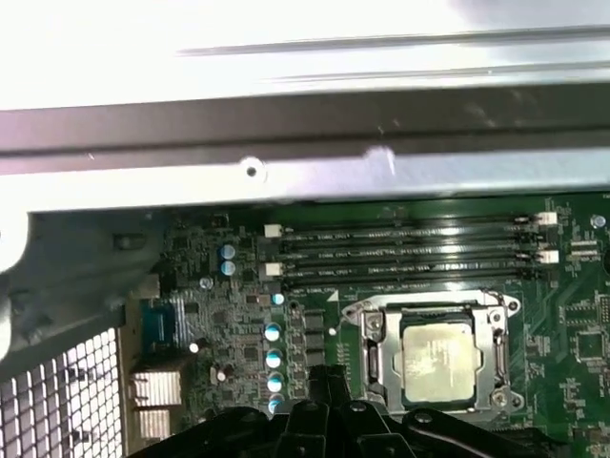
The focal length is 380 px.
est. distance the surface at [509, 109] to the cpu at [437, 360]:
6.9 inches
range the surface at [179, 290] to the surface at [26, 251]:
6.0 inches
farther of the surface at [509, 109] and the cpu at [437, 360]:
the cpu at [437, 360]
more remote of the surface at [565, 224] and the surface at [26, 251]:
the surface at [565, 224]
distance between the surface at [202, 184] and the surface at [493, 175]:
2.1 inches
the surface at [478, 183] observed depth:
2.7 inches
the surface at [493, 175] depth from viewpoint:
2.7 inches
